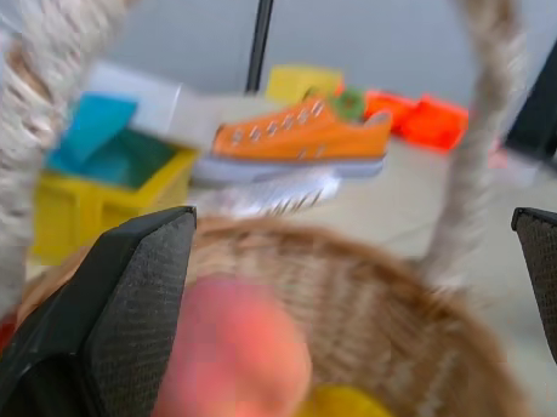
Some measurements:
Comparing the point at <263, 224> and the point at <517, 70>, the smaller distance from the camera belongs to the point at <517, 70>.
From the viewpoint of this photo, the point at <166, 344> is 89 mm away.
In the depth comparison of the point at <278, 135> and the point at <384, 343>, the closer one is the point at <384, 343>.
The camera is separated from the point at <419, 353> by 231 mm.
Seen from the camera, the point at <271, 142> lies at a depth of 504 mm.
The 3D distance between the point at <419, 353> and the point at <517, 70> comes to 138 mm.
